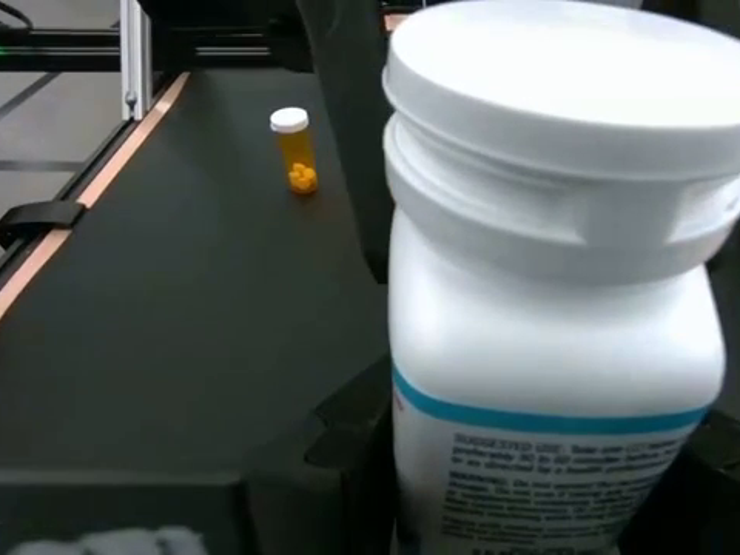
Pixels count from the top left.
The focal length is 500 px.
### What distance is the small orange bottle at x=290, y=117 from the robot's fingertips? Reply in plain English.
Straight-line range from the fingertips to the small orange bottle at x=290, y=117: 0.311 m.

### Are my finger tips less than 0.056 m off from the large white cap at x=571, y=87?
no

